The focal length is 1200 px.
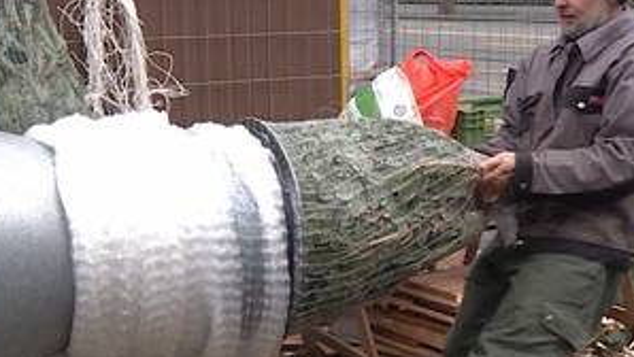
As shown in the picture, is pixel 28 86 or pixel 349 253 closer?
pixel 349 253

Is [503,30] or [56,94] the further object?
[503,30]

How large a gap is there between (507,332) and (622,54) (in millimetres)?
800

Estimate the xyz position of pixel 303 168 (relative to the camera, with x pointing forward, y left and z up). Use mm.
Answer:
(2601, 30, 21)

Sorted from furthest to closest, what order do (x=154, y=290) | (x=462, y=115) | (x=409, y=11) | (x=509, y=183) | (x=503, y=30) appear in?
1. (x=409, y=11)
2. (x=503, y=30)
3. (x=462, y=115)
4. (x=509, y=183)
5. (x=154, y=290)

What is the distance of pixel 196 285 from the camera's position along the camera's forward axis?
2.42 metres

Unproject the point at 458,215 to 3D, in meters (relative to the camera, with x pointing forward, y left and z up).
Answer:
(2.98, -0.35, -0.09)

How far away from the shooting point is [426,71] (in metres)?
5.41

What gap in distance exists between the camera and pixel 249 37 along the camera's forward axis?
6.39 metres

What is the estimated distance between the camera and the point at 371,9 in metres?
7.69

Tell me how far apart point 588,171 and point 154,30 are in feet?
11.0

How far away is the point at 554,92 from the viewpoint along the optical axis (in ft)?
11.2

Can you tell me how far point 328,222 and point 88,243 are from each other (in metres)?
0.53

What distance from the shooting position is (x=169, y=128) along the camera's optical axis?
2.60 meters

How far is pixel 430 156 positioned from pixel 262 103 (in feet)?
11.8

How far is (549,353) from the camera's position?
3.19 meters

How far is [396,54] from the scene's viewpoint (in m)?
8.50

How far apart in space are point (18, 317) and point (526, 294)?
4.78 ft

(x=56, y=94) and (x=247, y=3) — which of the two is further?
(x=247, y=3)

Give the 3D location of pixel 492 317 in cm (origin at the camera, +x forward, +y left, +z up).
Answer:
(342, -49, -39)

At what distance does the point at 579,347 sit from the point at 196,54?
3428 mm

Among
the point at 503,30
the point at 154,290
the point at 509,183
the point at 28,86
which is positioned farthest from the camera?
the point at 503,30

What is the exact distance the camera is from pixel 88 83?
18.5 ft
